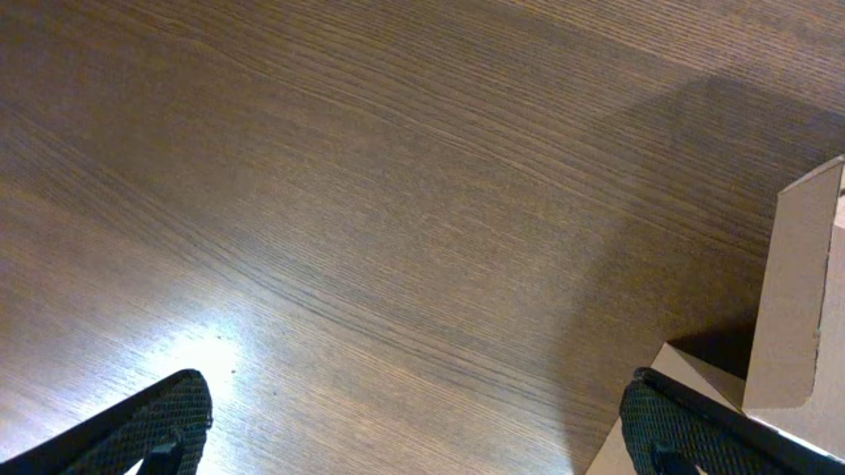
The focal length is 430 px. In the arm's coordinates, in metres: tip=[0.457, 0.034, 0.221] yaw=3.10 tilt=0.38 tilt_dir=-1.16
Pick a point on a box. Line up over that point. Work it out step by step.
Box: at (794, 400)
Spot straight below the gripper: (475, 250)
Error right in the image ≈ 0.142 m
Error up in the image ≈ -0.042 m
Image right, in the arm's axes = (cos(yaw), sin(yaw)) = (cos(3.10), sin(3.10)) = (-0.999, 0.042)
Image up, in the arm's axes = (-sin(yaw), cos(yaw)) = (-0.042, -0.999)
Move = error right · image right + error up · image up = 0.142 · (-0.999, 0.042) + (-0.042) · (-0.042, -0.999) = (-0.140, 0.048) m
Goal = tip + move = (0.457, 0.034) + (-0.140, 0.048) = (0.317, 0.082) m
Distance to move = √((-0.140)² + 0.048²) = 0.148 m
Lined up already (within 0.02 m)? 0.148 ≥ 0.02, so no
